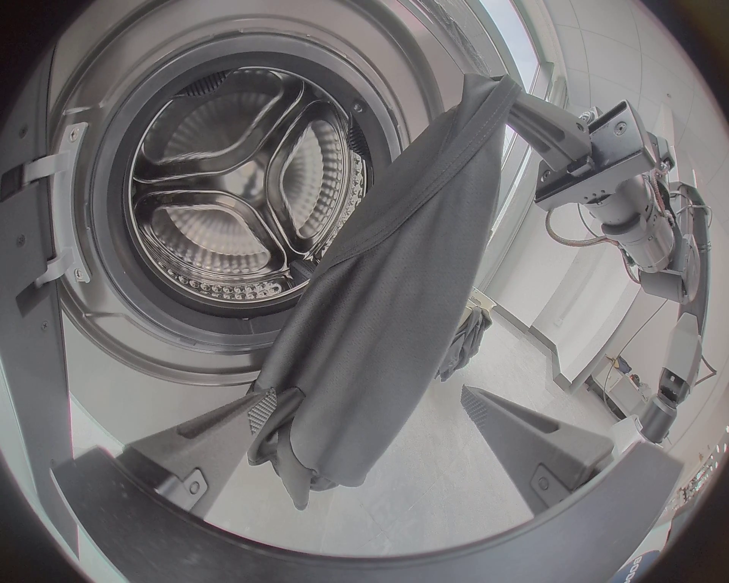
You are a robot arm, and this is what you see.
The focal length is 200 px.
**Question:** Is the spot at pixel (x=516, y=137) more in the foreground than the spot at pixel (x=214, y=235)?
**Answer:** no

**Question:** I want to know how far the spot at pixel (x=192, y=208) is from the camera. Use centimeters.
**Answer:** approx. 30.5 cm

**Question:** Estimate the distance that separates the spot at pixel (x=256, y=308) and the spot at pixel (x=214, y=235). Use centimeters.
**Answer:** approx. 23.6 cm

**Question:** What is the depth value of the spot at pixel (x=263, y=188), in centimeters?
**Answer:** approx. 35.8 cm

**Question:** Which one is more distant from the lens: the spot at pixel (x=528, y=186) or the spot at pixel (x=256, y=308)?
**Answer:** the spot at pixel (x=528, y=186)

